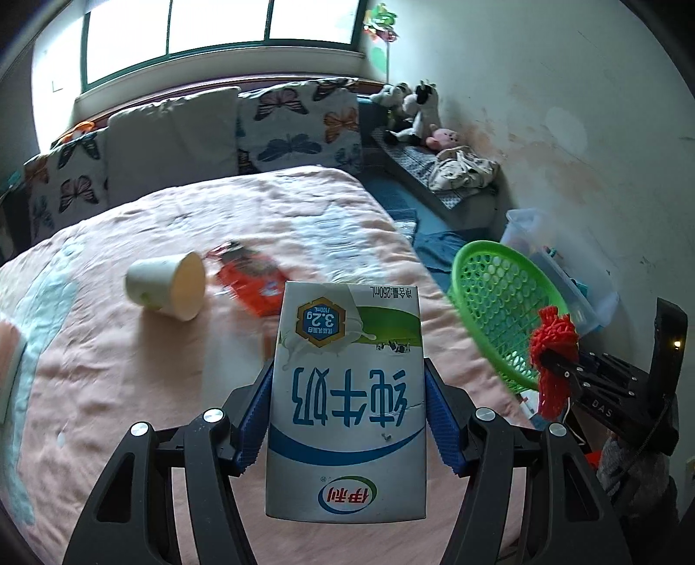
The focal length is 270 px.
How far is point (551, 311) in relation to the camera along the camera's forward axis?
0.203 metres

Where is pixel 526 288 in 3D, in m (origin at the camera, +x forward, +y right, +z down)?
(0.436, 0.350, -0.014)

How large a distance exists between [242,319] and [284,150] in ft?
3.071

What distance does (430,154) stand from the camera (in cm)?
102.4

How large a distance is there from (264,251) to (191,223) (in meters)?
0.148

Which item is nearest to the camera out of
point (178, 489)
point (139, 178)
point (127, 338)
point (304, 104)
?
point (178, 489)

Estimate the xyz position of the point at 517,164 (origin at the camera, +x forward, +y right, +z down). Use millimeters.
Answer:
(820, 686, -528)

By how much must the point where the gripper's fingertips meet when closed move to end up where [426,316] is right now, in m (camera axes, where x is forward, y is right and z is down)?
(0.175, 0.094, -0.011)

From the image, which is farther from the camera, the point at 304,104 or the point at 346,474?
the point at 304,104

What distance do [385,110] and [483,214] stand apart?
29.31 inches

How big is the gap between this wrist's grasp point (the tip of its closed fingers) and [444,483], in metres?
0.175

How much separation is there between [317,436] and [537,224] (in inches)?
42.64

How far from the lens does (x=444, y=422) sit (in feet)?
0.263

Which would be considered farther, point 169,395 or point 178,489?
point 169,395

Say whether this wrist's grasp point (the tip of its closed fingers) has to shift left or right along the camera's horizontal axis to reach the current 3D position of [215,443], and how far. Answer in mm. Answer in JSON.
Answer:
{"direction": "left", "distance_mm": 38}

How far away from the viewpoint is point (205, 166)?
849 mm

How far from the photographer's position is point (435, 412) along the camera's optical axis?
9.0 centimetres

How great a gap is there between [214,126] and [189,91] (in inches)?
20.72

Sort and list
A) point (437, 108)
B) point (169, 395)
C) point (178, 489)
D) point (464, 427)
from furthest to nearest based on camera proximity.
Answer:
point (437, 108)
point (169, 395)
point (178, 489)
point (464, 427)

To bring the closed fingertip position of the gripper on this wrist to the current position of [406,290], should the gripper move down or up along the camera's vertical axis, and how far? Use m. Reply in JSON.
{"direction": "up", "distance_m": 0.038}

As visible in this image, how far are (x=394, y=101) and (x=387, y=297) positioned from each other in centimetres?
138.4

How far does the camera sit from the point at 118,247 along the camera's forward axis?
30.6 centimetres

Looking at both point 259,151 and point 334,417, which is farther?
point 259,151

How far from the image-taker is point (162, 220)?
35.7 centimetres

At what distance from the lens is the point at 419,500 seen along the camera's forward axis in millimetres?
77

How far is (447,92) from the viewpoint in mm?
968

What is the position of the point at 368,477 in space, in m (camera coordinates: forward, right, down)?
(0.083, 0.008, 0.067)
